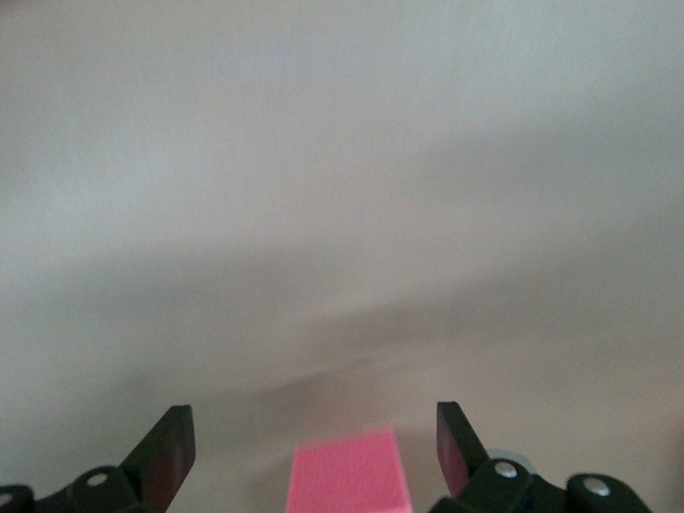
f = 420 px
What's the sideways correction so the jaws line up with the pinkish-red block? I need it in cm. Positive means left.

-1.5

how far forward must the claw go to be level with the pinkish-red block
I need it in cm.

1.6

